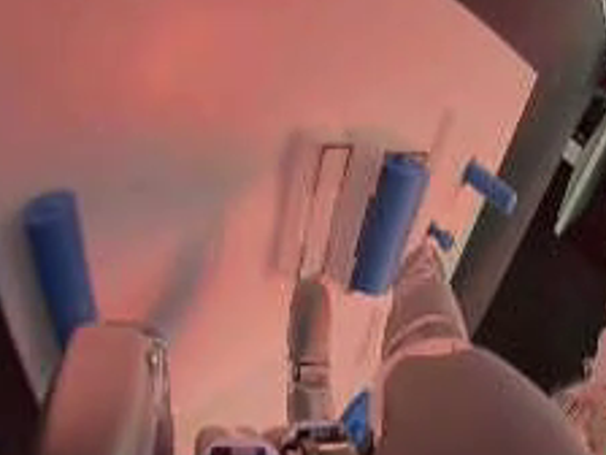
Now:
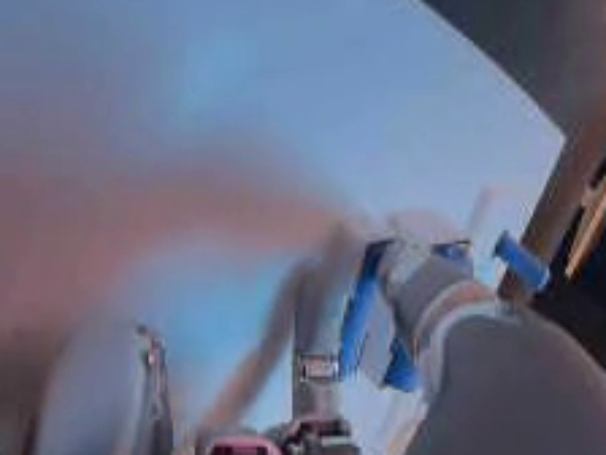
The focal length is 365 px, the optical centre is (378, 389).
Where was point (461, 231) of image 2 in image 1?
[431, 156]
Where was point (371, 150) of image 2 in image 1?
[340, 69]
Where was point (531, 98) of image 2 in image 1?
[497, 35]
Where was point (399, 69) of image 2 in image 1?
[362, 0]
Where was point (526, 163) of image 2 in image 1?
[496, 98]
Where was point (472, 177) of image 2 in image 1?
[439, 104]
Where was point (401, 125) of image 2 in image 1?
[367, 49]
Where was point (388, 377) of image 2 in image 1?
[362, 281]
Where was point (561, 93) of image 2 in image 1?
[530, 34]
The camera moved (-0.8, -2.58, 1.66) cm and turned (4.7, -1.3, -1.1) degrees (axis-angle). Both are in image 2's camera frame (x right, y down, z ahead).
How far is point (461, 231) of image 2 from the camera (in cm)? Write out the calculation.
In image 1: (431, 156)
Lens distortion: too large to triangulate
Depth ≈ 20.5 cm
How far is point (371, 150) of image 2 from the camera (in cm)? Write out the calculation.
In image 1: (340, 69)
Lens distortion: too large to triangulate
Depth ≈ 11.3 cm
